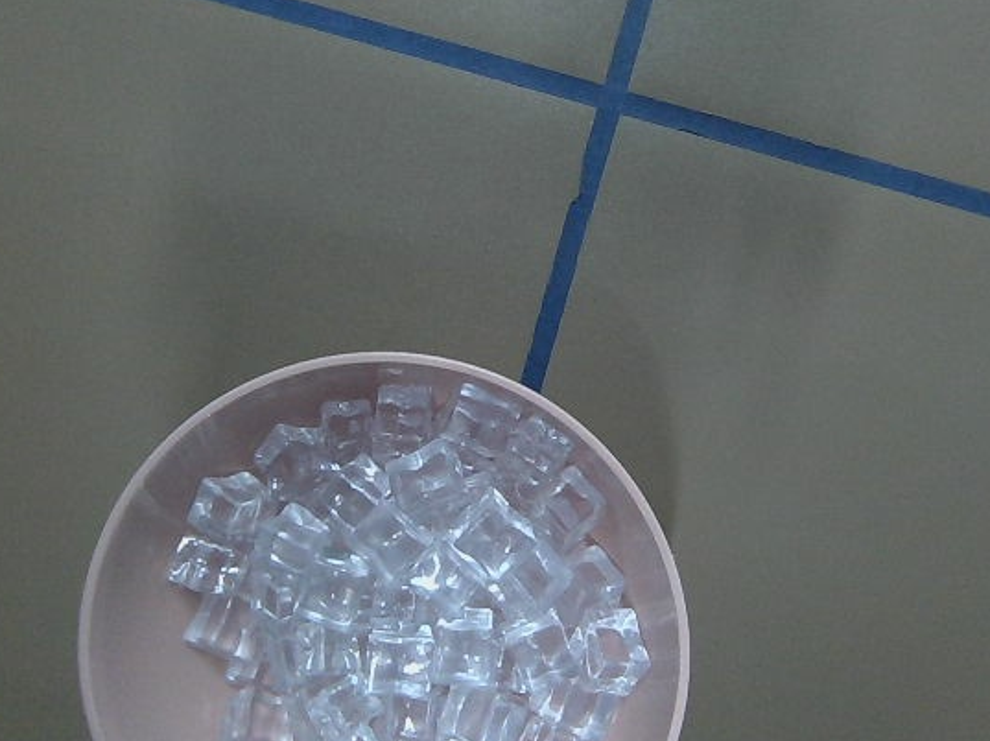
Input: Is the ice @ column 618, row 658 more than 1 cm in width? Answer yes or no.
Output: Yes.
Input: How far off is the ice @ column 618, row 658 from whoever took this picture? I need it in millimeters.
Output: 321 mm.
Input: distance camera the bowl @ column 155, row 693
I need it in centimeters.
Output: 31.5 cm.
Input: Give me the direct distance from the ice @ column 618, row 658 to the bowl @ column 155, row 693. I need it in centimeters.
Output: 17.2 cm.
